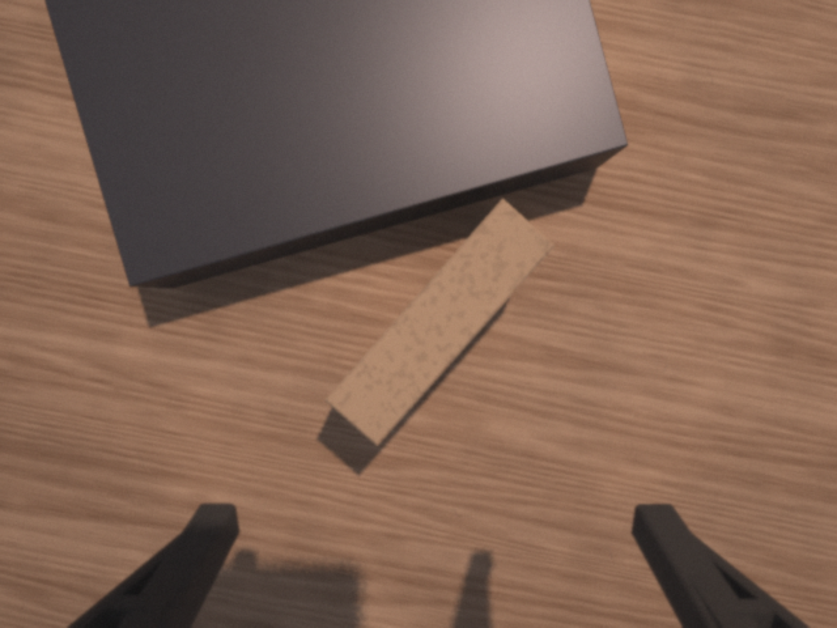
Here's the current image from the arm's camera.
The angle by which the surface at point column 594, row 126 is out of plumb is 90°.
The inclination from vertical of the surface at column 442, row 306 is 90°.
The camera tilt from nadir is 2°.
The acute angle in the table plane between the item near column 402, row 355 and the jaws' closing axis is 48°.
